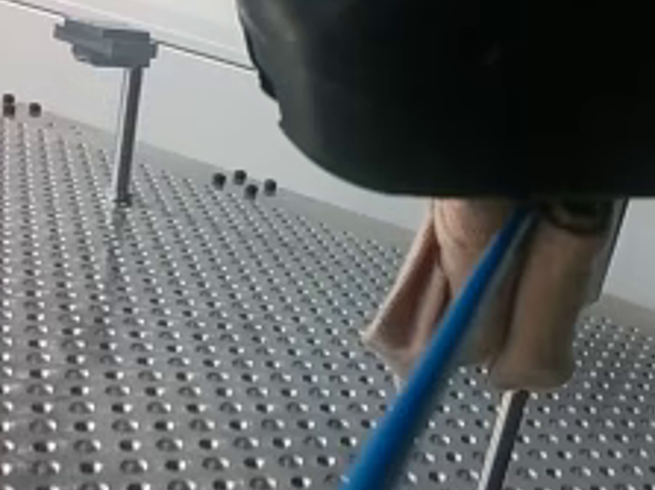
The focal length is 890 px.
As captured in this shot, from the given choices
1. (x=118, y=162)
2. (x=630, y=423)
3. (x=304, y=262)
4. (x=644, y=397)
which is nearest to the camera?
(x=630, y=423)

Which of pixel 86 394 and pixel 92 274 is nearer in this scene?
pixel 86 394

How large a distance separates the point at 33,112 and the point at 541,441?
59.2 centimetres

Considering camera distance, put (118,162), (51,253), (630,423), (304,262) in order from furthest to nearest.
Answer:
(118,162), (304,262), (51,253), (630,423)

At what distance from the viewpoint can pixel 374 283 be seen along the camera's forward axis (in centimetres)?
57.5

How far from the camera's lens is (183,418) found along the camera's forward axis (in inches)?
14.61

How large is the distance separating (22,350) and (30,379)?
1.07 inches

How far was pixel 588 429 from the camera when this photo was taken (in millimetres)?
423

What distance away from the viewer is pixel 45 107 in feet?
4.700

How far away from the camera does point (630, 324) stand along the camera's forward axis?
592 mm

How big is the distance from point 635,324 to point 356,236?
0.213 m

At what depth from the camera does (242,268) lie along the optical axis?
1.827 feet

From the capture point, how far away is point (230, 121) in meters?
1.281

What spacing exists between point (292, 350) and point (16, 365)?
12.8cm

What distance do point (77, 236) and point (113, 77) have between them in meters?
0.858

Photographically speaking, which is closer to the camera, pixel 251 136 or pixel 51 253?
pixel 51 253

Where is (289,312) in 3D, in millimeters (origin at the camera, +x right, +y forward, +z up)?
(-21, 501, -38)

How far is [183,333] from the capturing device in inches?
17.70

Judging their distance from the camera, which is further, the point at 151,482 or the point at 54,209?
the point at 54,209

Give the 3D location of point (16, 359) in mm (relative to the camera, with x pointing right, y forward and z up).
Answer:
(-128, 392, -48)

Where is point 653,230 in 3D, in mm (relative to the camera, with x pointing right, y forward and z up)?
(387, 1024, 19)

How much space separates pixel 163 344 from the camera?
433mm

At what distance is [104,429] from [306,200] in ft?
1.344
